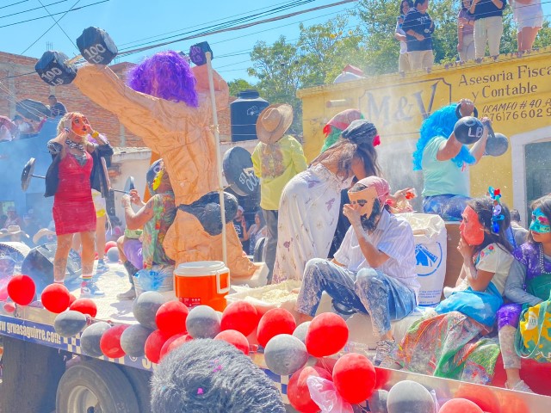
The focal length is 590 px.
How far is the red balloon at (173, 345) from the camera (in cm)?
282.6
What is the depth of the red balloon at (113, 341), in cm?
331.2
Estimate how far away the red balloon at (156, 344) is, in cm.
297.7
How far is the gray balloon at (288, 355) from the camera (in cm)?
238.7
